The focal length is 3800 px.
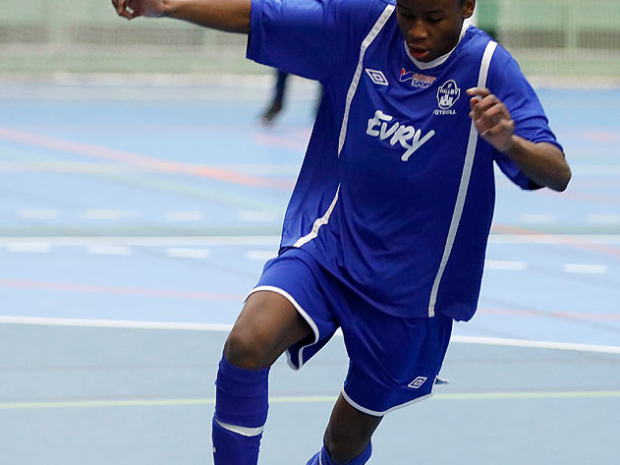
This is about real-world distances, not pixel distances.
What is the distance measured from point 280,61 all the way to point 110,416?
2657 mm

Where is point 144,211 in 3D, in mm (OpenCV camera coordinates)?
(-880, -110, 20273)

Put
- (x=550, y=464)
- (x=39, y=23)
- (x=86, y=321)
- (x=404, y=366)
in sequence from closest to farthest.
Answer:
(x=404, y=366)
(x=550, y=464)
(x=86, y=321)
(x=39, y=23)

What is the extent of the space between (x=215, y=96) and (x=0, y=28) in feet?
6.81

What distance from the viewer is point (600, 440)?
11.2m

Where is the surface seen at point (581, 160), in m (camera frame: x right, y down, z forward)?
(1.86, -0.49, 26.06)

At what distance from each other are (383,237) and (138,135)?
19.2 meters

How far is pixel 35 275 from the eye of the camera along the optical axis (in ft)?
54.0

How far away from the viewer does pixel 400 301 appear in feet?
28.4

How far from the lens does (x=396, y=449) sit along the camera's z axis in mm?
10888

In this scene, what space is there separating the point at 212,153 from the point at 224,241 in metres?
6.88

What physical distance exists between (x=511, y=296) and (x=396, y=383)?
7634 millimetres

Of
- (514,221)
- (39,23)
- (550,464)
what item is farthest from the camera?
(39,23)

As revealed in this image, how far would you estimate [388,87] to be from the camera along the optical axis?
8.79m

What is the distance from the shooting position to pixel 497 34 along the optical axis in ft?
127

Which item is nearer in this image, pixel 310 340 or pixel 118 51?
pixel 310 340

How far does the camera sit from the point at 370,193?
8.77 m

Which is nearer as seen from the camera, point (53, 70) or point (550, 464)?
point (550, 464)

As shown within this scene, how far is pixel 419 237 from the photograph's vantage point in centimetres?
869

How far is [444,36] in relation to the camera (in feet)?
28.0

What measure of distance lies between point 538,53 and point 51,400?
27.6 m

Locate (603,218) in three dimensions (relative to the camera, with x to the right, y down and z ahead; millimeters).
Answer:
(1631, -76, 21098)
